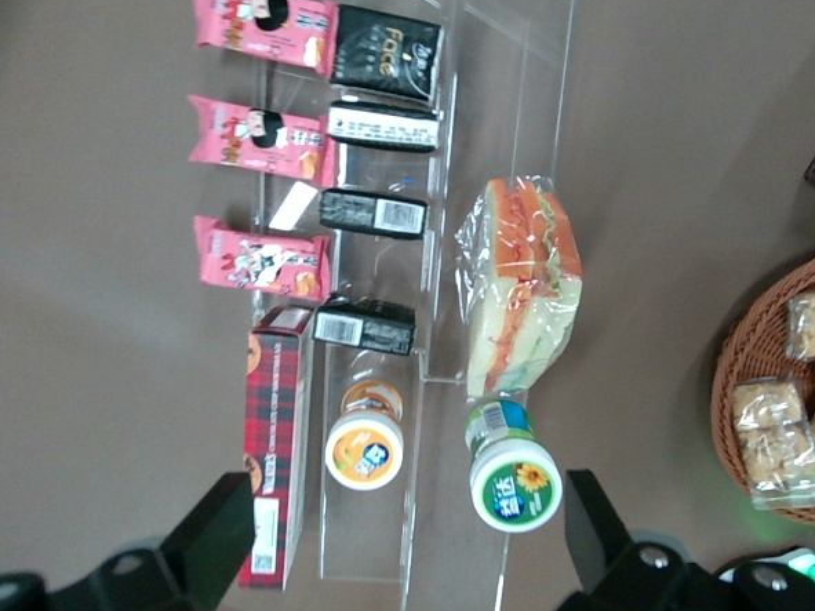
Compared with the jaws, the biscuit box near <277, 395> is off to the left.
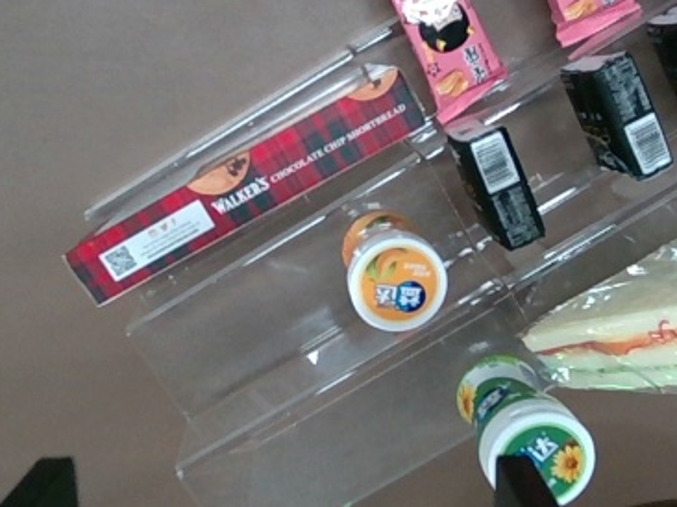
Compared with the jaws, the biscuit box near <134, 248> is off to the left.
